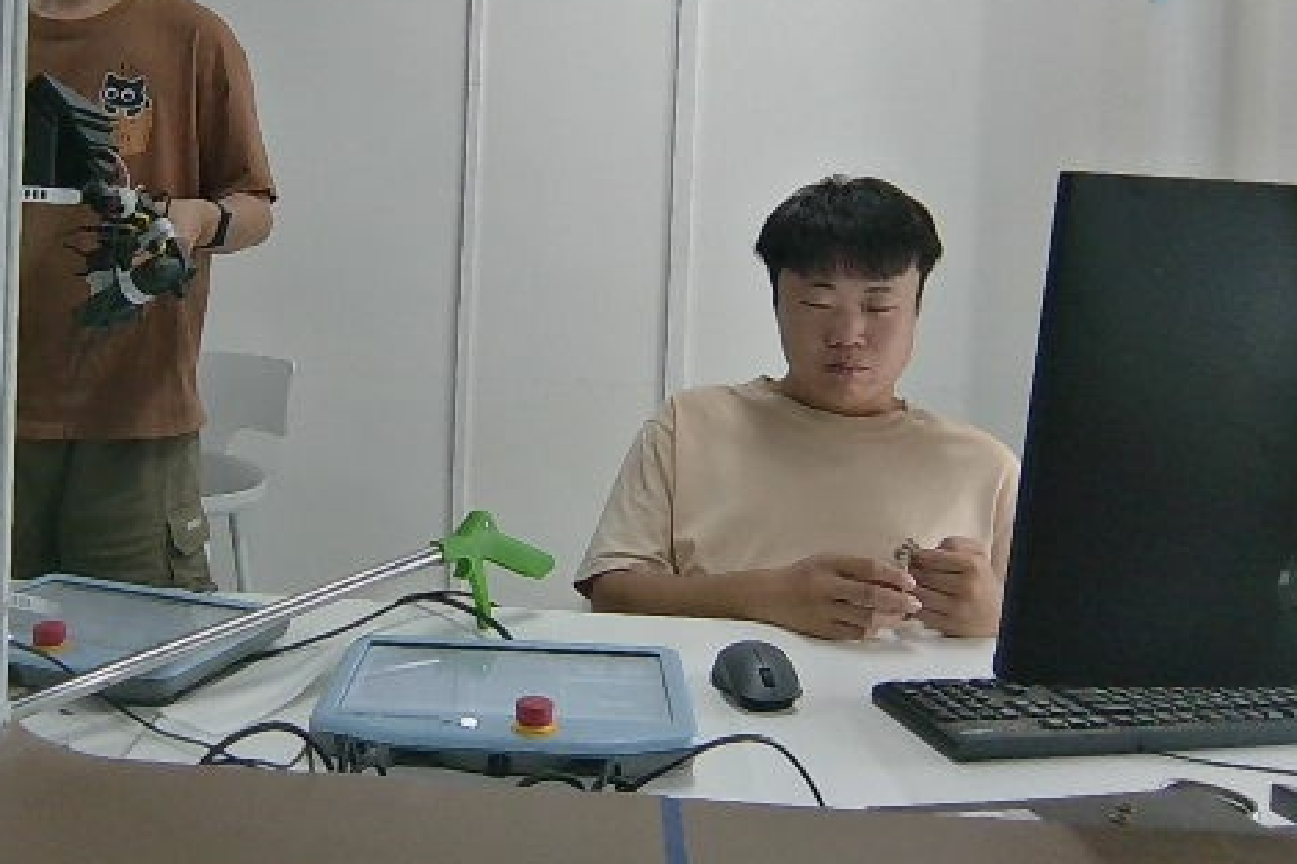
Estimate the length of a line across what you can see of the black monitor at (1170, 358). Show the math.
Actual size ≈ 31.5 cm
Edge pixels: (1170, 178), (1170, 683)
Apparent size = 683 - 178 = 505 px
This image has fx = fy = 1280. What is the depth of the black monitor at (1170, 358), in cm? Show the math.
Depth = focal length · actual size / apparent size = 1280 · 31.5 / 505 = 79.8 cm
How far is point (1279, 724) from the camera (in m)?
1.062
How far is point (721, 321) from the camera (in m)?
2.596
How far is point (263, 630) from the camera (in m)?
1.204
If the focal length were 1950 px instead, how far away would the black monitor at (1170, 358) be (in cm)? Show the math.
Depth = focal length · actual size / apparent size = 1950 · 31.5 / 505 = 121.6 cm
